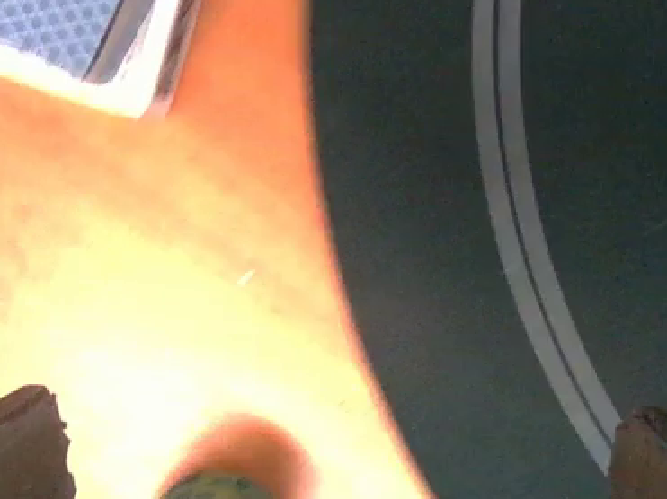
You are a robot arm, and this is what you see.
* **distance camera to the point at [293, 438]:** 19.7 cm
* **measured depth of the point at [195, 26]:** 18.2 cm
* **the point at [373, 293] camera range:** 18.9 cm
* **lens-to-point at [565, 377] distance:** 18.9 cm
